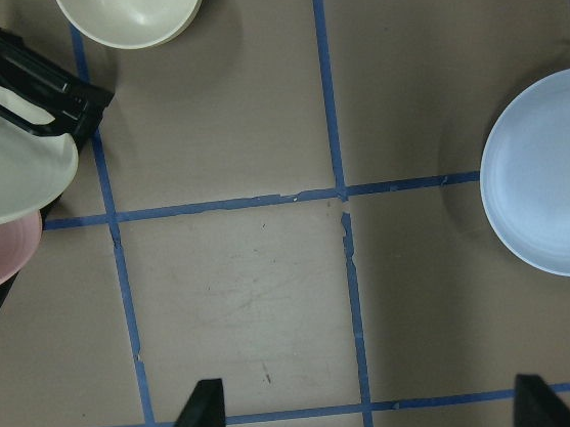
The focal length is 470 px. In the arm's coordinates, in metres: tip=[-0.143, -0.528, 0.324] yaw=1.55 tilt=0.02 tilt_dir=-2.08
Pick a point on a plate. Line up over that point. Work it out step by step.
Plate: pixel (537, 150)
Spot straight below the gripper: (347, 239)
Offset right in the image ≈ 0.189 m
Offset up in the image ≈ 0.087 m
Image right, in the arm's axes = (cos(yaw), sin(yaw)) = (cos(1.55), sin(1.55)) = (0.021, 1.000)
Image up, in the arm's axes = (-sin(yaw), cos(yaw)) = (-1.000, 0.021)
Move = offset right · image right + offset up · image up = 0.189 · (0.021, 1.000) + 0.087 · (-1.000, 0.021) = (-0.083, 0.191) m
Target = tip + move = (-0.143, -0.528) + (-0.083, 0.191) = (-0.226, -0.337) m
Length of the move = √((-0.083)² + 0.191²) = 0.208 m
Already lined up (within 0.02 m)? 0.208 ≥ 0.02, so no
